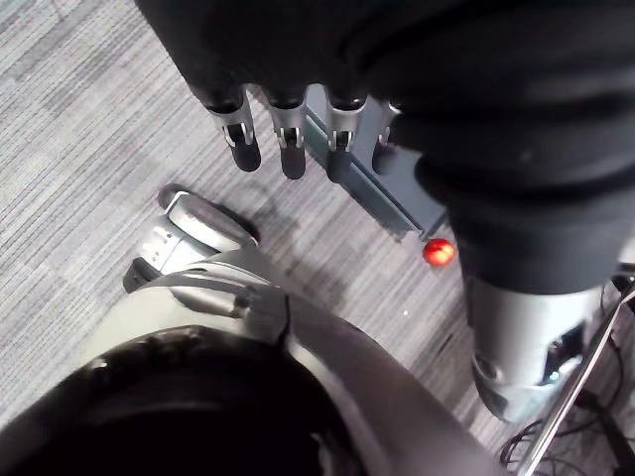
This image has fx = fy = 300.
From the viewpoint of this photo, the floor near 89,149 is 0.498 m away.
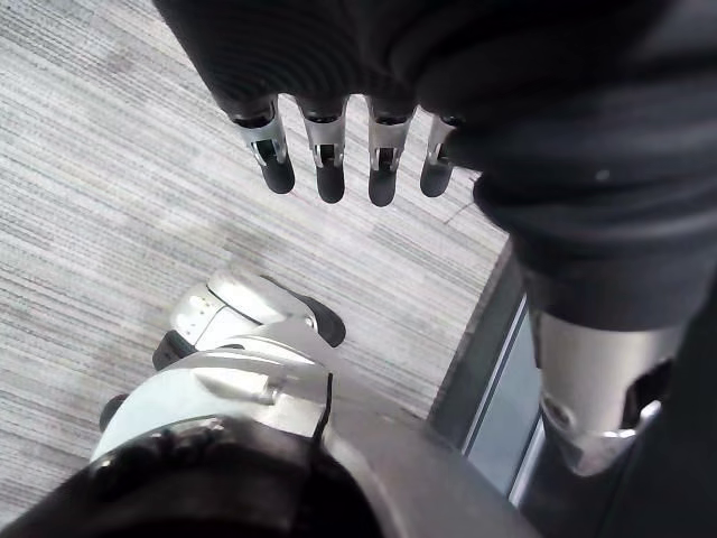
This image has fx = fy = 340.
From the viewpoint of this photo, the floor near 113,202 is 0.508 m away.
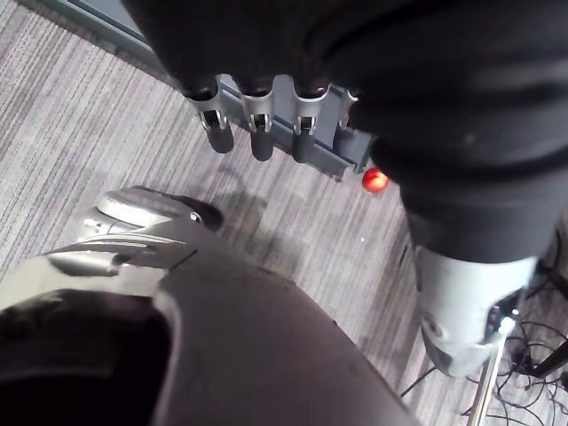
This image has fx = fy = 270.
From the viewpoint of this photo, the grey floor near 80,115 is 0.496 m away.
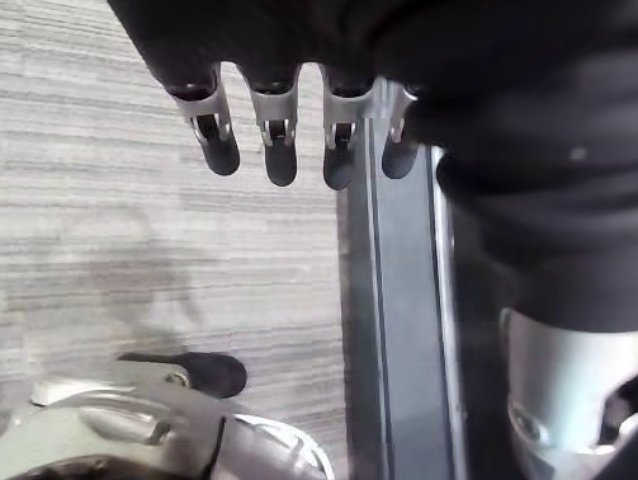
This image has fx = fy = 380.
From the viewpoint of this photo, the spot at 184,133 is 0.594 m away.
